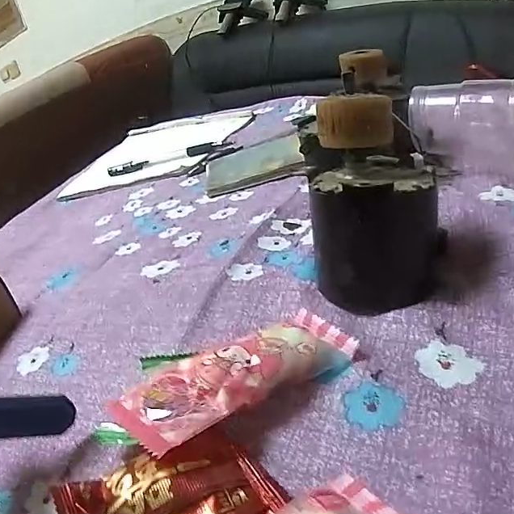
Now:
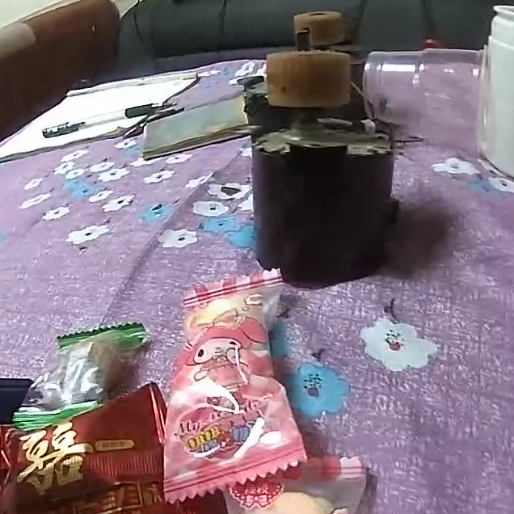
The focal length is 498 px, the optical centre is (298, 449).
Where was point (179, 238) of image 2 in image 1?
[246, 272]
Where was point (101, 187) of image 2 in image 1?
[169, 224]
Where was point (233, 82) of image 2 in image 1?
[287, 119]
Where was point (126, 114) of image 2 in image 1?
[187, 152]
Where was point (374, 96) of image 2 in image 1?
[420, 129]
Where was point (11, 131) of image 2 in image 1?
[76, 169]
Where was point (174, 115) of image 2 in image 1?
[235, 154]
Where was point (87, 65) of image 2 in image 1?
[142, 103]
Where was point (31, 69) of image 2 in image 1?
[88, 108]
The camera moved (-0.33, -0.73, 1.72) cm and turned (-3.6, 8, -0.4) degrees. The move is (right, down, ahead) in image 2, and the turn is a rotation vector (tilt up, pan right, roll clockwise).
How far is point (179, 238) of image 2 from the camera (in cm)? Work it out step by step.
Match in image 1: (246, 272)
Lens distortion: too large to triangulate
Depth ≈ 22.6 cm
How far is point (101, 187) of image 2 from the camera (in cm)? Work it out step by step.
Match in image 1: (169, 224)
Lens distortion: too large to triangulate
Depth ≈ 29.4 cm
